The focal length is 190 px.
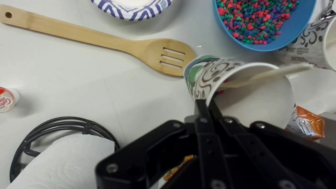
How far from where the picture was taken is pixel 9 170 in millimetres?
311

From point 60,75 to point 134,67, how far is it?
11.6 cm

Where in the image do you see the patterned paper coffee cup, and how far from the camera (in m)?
(207, 75), 0.182 m

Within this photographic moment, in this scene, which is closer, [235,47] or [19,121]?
[19,121]

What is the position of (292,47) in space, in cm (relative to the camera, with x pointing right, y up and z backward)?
(20.7, 8.0, -32.3)

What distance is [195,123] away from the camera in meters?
0.125

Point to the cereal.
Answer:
(258, 20)

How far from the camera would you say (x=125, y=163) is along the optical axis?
0.287ft

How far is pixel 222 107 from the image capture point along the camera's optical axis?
23.9 cm

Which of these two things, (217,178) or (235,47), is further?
(235,47)

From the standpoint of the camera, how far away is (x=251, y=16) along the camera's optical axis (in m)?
0.322

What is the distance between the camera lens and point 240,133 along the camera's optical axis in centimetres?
10.7

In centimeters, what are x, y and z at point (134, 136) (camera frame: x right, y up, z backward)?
(-6.2, -7.4, -34.6)

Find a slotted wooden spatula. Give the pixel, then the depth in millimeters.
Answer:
(168, 56), 329 millimeters

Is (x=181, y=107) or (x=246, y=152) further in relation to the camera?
(x=181, y=107)

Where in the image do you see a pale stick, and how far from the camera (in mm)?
[262,77], 174 mm

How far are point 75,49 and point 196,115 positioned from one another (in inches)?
9.44

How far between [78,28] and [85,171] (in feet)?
0.669

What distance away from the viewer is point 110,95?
32.3 centimetres

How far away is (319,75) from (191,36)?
29.4 cm

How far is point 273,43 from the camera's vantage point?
1.032ft
